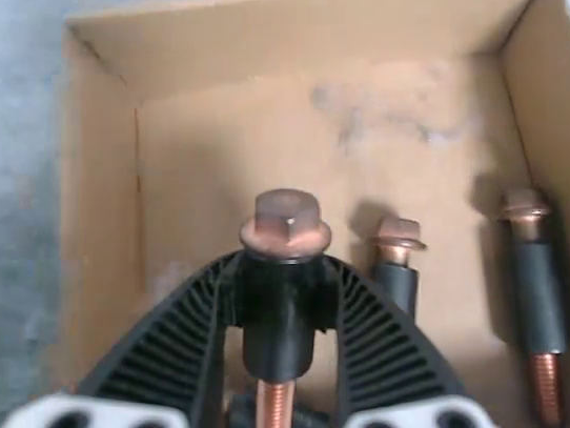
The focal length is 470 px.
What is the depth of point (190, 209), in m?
0.19
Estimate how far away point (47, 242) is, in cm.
18.5
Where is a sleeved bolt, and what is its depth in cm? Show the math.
Location: (283, 233)
Edges: (286, 189), (286, 258)
Apparent span = 258 − 189 = 69 px
Real span ≈ 1.7 cm
Distance = focal length × real span ÷ apparent span = 470 × 1.7 ÷ 69 = 11.6 cm
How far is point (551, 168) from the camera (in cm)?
17.1
